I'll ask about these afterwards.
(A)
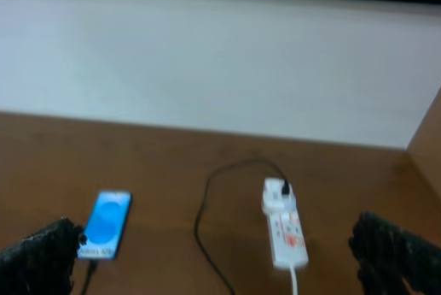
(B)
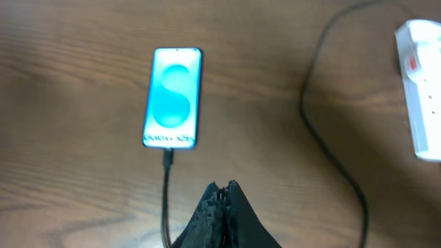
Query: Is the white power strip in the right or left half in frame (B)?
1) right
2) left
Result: 1
